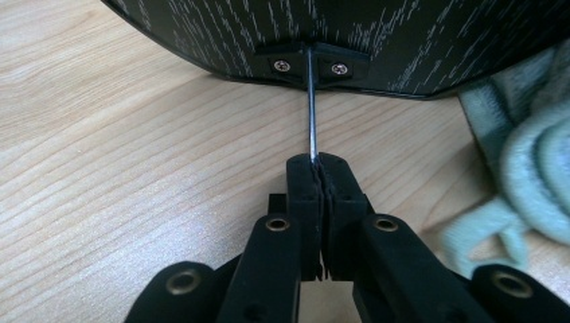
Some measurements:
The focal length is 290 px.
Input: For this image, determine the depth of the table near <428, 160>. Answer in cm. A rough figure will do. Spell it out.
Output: Twelve centimetres.
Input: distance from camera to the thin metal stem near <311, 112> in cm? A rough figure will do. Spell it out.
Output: Eleven centimetres.
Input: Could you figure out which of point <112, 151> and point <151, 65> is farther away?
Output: Point <151, 65>.
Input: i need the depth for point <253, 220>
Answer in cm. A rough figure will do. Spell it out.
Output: Eleven centimetres.
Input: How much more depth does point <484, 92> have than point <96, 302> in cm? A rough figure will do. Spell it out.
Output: Three centimetres.
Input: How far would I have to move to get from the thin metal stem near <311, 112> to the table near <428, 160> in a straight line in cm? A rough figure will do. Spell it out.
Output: Five centimetres.
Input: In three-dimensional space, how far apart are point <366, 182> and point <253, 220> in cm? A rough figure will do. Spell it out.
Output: Five centimetres.
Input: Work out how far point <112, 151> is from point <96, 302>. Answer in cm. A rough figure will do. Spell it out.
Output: Six centimetres.
